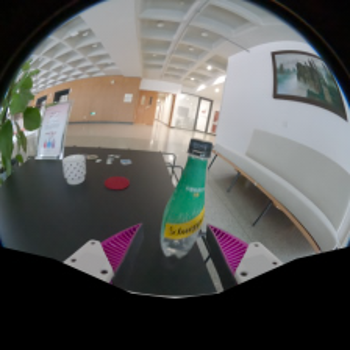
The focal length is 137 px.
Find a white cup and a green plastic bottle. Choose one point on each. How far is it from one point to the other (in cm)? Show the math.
White cup: at (74, 169), depth ~ 35.0 cm
Green plastic bottle: at (188, 200), depth ~ 18.3 cm
Gap across the image ~ 34.6 cm
Depth gap = 35.0 - 18.3 = 16.7 cm
Straight-line distance = sqrt(gap across the image**2 + depth gap**2) = sqrt(34.6**2 + 16.7**2) = 38.4 cm
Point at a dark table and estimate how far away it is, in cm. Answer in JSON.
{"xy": [63, 211], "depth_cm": 25.2}
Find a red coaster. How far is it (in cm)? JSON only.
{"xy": [116, 183], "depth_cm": 44.3}
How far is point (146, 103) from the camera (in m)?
6.828
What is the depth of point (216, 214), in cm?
99.3
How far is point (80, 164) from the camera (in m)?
0.368
